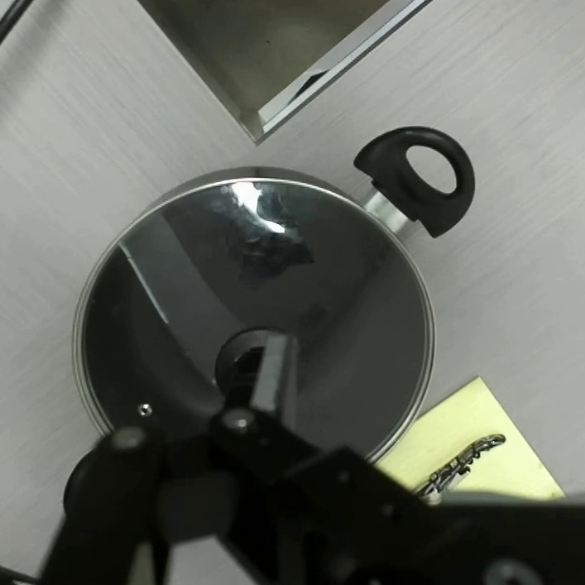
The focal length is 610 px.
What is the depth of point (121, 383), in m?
0.420
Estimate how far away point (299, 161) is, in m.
0.487
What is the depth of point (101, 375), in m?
0.412
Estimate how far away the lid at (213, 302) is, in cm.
40.8
